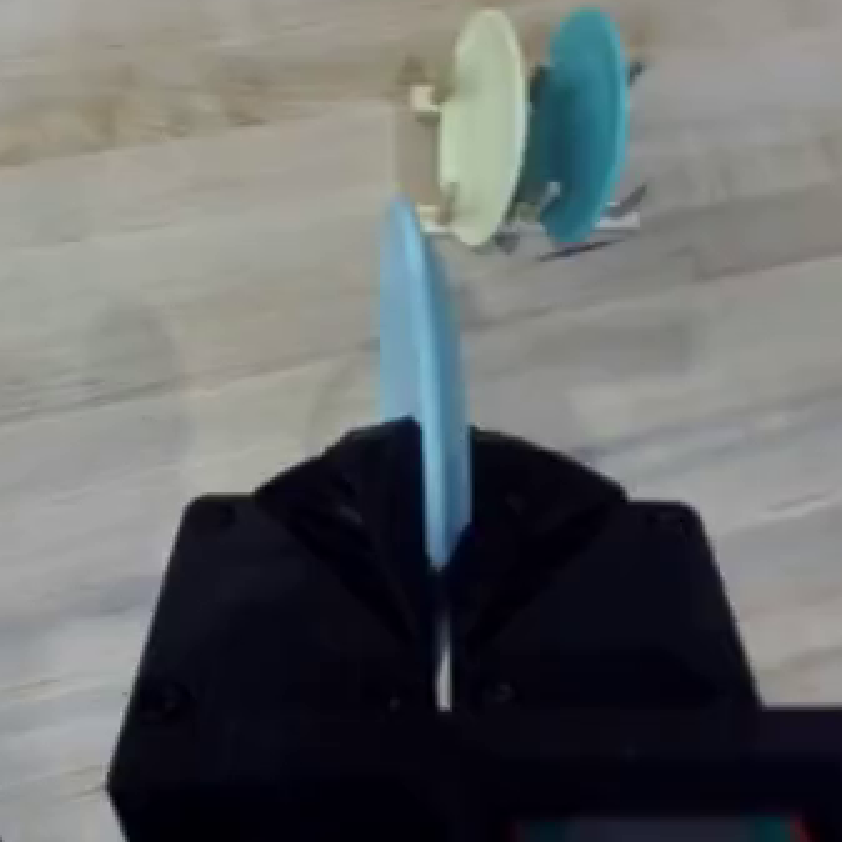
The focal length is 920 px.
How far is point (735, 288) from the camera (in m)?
0.537
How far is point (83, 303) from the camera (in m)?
0.494
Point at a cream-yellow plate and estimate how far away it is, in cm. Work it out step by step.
Position in the image: (483, 106)
Endpoints: (479, 244), (487, 11)
Size in pixels = sqrt((487 - 479)^2 + (244 - 11)^2) = 233 px
Physical size ≈ 11.0 cm
Depth = focal length * physical size / size in pixels = 920 * 11.0 / 233 = 43.4 cm
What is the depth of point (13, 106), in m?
0.495
